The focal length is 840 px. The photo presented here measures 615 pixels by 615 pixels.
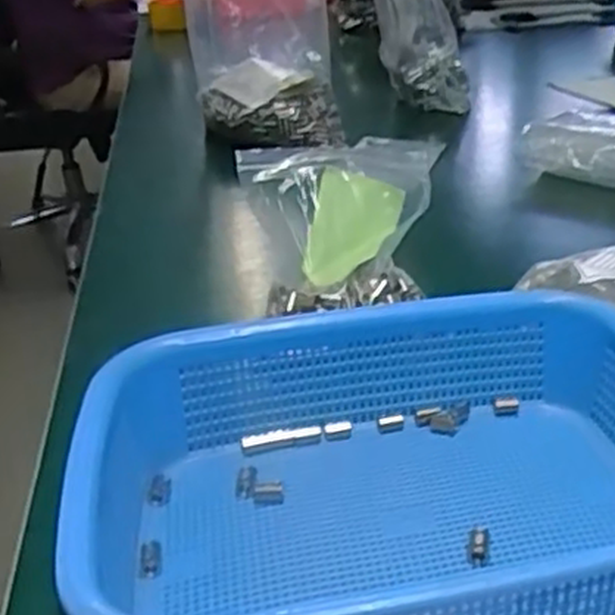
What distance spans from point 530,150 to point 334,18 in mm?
877

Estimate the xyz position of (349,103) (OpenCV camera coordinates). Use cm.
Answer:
(8.8, -42.1, 172.8)

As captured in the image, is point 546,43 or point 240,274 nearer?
point 240,274

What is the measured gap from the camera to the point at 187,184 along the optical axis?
877 millimetres

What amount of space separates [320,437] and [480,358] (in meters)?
0.104

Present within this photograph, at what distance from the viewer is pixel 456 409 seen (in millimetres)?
500

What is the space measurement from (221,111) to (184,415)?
1.888 feet

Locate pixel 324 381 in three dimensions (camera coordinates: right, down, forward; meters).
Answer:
(0.011, 0.042, 0.488)

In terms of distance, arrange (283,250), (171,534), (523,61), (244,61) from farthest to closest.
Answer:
(523,61) > (244,61) > (283,250) > (171,534)

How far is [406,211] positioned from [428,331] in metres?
0.170

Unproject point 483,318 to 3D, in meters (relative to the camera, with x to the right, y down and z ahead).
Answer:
(0.102, 0.006, 0.479)

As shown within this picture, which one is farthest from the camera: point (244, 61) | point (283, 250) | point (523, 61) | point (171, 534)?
point (523, 61)

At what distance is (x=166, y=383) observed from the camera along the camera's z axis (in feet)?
1.519

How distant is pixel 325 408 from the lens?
493 mm

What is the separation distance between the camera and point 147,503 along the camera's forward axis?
0.453 m

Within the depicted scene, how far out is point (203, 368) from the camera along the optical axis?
1.527 ft

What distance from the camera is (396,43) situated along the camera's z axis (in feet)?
3.627

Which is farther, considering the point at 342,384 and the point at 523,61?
the point at 523,61

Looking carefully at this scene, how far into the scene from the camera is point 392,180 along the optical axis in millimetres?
645

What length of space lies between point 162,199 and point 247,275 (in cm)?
20.6

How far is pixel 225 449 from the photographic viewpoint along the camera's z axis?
0.486 meters

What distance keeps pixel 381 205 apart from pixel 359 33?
41.91 inches

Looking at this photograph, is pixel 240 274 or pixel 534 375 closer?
pixel 534 375
